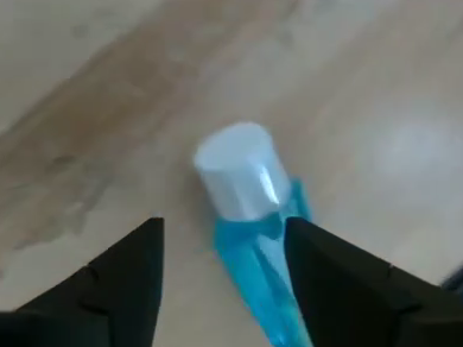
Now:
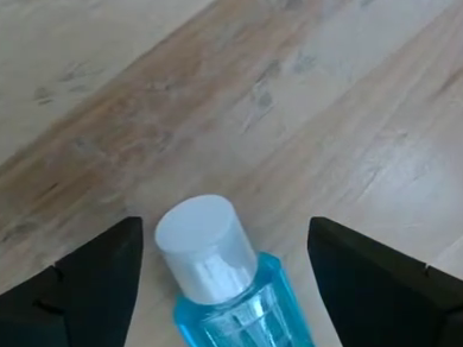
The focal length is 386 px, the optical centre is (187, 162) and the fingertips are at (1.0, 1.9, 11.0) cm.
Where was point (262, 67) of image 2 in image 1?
[282, 6]
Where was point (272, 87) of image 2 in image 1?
[293, 24]
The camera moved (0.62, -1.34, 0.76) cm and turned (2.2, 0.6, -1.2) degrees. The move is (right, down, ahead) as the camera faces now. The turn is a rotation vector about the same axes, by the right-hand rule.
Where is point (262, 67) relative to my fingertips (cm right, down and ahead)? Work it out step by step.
Match in image 1: (282, 6)
Lens distortion: small
With the camera's turn undone = (282, 6) rotated by (-2.2, -0.6, 1.2) degrees = (279, 25)
Shift in y = 25 - 67 = -42 px
Pixels from centre = 25 - 162 = -137 px
Depth = (focal length * move down - pixels from centre * move ahead) / shift = (386 * (-1.34) - (-137) * 0.76) / (-42) = (-517.24 - (-104.12)) / (-42) = -413.12 / (-42) = 9.8 cm
Right of the camera = (x - centre x) * depth / focal length = (262 - 187) * 9.8 / 386 = 1.9 cm
Down from the camera = (y - centre y) * depth / focal length = (67 - 162) * 9.8 / 386 = -2.4 cm
Offset = (right, down, depth) - fingertips = (1.9, -2.4, 9.8) - (1.0, 1.9, 11.0) = (0.9, -4.3, -1.2) cm
Between the fingers? no
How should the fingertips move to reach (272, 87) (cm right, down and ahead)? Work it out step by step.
Match in image 1: (293, 24)
Lens distortion: small
With the camera's turn undone = (293, 24) rotated by (-2.2, -0.6, 1.2) degrees = (290, 43)
Shift in y = 43 - 87 = -44 px
Pixels from centre = 43 - 162 = -119 px
Depth = (focal length * move down - pixels from centre * move ahead) / shift = (386 * (-1.34) - (-119) * 0.76) / (-44) = (-517.24 - (-90.44)) / (-44) = -426.8 / (-44) = 9.7 cm
Right of the camera = (x - centre x) * depth / focal length = (272 - 187) * 9.7 / 386 = 2.1 cm
Down from the camera = (y - centre y) * depth / focal length = (87 - 162) * 9.7 / 386 = -1.9 cm
Offset = (right, down, depth) - fingertips = (2.1, -1.9, 9.7) - (1.0, 1.9, 11.0) = (1.1, -3.8, -1.3) cm
Between the fingers? no
